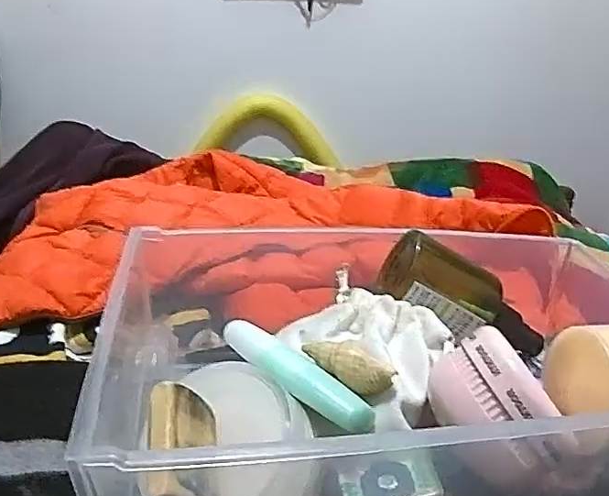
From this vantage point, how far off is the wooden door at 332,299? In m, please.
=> not in view
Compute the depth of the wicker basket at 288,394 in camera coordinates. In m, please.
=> wicker basket not visible
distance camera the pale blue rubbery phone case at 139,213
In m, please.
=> no pale blue rubbery phone case in this image
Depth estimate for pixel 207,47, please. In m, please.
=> 1.64
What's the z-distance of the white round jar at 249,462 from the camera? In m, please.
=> 0.14
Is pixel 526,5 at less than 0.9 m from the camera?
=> no
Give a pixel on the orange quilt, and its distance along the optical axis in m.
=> 181,199, 0.66 m
